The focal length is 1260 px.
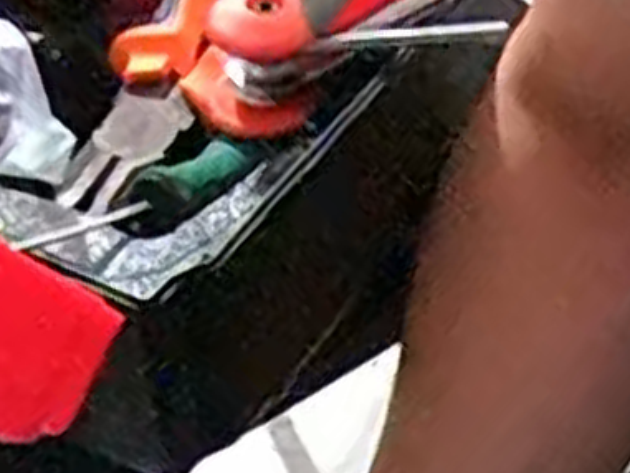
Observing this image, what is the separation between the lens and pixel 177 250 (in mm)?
325

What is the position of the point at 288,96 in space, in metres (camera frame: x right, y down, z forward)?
(-0.008, -0.041, 0.372)

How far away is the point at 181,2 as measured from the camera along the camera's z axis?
41.2 cm

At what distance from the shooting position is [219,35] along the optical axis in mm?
351

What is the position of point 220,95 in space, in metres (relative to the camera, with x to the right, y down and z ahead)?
(-0.028, -0.043, 0.379)

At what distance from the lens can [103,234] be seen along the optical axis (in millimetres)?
327

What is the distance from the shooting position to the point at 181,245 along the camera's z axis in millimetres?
327

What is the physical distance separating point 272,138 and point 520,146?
7.7 cm

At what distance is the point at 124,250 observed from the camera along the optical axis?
326 millimetres

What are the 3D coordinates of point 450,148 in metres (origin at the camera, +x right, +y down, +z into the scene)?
(0.043, -0.029, 0.406)

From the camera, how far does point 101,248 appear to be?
32.6cm

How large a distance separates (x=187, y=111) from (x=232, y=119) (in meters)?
0.025

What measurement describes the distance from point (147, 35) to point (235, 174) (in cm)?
7.6

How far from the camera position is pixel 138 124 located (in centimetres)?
38.8

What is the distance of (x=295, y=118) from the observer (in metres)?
0.368

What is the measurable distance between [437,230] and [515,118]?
46 millimetres
